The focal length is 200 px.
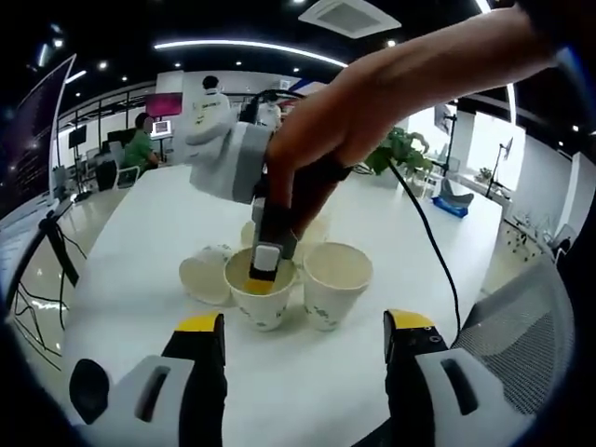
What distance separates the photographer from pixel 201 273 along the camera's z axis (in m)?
0.211

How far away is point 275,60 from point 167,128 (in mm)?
3139

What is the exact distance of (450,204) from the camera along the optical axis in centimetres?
65.0

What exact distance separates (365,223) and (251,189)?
1.283 feet

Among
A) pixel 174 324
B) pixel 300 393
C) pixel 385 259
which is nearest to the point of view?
pixel 300 393

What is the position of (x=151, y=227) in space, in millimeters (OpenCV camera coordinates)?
(-358, 10, 365)

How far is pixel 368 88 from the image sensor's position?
10.2 centimetres

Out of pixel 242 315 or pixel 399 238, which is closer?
pixel 242 315

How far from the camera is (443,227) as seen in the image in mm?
522

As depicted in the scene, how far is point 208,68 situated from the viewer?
3077mm

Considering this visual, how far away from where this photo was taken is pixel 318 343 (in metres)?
0.201

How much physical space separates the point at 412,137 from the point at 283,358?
902mm

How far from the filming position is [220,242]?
1.161 feet

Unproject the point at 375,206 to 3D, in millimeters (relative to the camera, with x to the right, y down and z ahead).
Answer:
(232, -55, 602)

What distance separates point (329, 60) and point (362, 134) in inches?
175.06

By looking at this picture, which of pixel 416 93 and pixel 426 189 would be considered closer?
pixel 416 93

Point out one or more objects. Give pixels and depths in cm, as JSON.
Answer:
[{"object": "tipped cup", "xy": [204, 276], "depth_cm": 21.2}]

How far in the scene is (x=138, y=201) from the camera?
1.581 feet
